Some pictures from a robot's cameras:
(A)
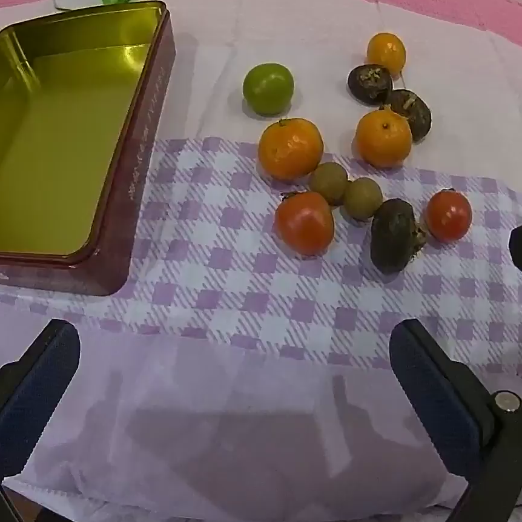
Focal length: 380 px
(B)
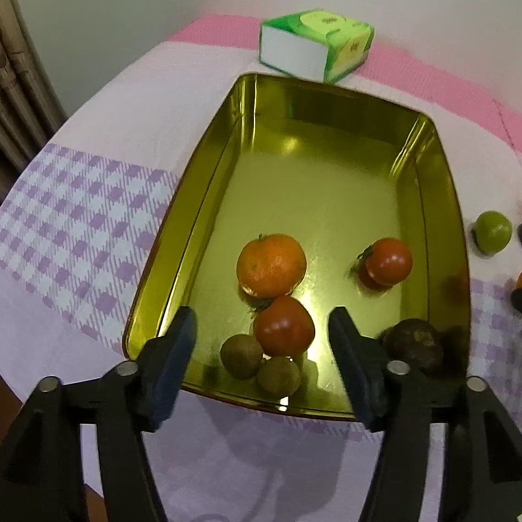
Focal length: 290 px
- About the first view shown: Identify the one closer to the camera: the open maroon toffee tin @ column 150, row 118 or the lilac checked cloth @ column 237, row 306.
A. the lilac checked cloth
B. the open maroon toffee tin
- A
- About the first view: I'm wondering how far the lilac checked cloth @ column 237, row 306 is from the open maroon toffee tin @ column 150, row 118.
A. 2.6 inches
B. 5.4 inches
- B
